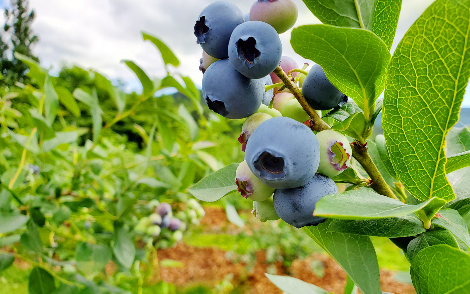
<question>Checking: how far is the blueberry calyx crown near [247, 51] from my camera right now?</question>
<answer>7.8 centimeters</answer>
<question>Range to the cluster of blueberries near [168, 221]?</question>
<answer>35.3 centimeters</answer>
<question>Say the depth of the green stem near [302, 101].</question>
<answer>9.1 centimeters</answer>
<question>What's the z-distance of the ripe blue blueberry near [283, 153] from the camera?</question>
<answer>7.5 centimeters</answer>
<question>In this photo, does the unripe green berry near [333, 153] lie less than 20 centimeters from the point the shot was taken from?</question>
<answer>Yes</answer>
